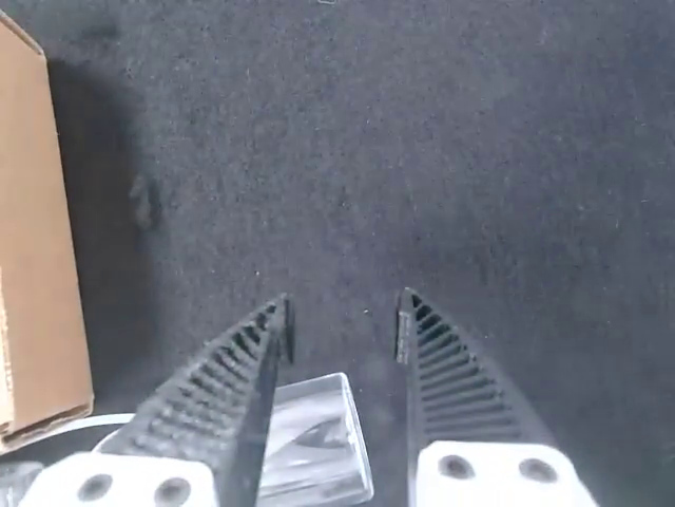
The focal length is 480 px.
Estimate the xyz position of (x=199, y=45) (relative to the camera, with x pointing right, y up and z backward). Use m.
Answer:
(-0.056, 0.086, -0.203)

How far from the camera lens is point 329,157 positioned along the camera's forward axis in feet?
0.646

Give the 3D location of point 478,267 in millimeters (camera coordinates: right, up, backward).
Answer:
(59, -7, -191)

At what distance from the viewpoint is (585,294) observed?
0.189 meters

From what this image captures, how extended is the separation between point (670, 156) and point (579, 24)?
0.214 ft

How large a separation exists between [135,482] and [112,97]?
17.5cm

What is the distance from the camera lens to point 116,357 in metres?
0.192

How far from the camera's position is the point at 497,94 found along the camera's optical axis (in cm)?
19.7

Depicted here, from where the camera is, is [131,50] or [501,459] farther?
[131,50]

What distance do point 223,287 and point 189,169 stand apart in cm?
5.1

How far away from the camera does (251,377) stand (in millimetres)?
100

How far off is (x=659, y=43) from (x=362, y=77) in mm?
124

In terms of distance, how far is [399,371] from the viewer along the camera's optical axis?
0.617 ft

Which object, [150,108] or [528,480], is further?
[150,108]

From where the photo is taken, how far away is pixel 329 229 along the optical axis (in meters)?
0.194

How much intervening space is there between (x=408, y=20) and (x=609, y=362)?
15.9cm

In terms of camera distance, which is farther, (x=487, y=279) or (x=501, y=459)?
(x=487, y=279)

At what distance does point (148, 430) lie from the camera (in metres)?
0.085

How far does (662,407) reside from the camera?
184 millimetres

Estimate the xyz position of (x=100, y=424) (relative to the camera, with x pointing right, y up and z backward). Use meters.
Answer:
(-0.091, -0.069, -0.189)

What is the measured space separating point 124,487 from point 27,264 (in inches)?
4.84
